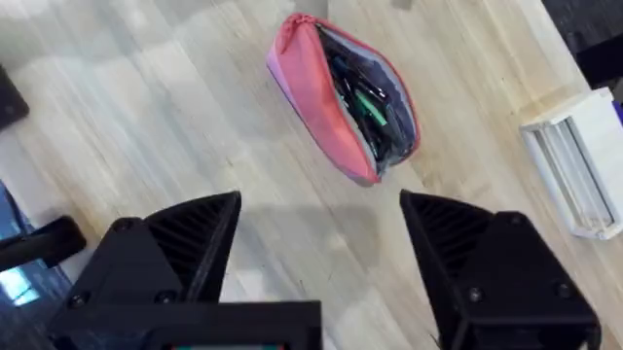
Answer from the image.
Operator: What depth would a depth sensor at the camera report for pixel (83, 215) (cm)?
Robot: 44.1 cm
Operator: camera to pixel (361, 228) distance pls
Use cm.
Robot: 49.2 cm
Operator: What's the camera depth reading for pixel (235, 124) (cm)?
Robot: 47.1 cm
